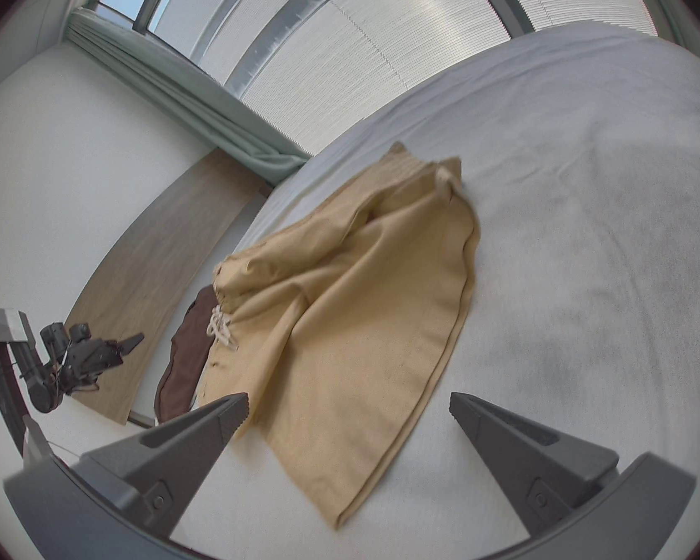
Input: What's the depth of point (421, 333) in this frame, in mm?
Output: 121 mm.
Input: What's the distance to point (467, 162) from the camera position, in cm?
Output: 18.2 cm.
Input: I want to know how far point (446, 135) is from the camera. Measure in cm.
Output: 24.6 cm.
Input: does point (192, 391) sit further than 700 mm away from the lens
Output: No.
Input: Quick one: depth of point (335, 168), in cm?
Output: 51.1 cm.
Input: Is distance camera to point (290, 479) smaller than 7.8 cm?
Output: No.
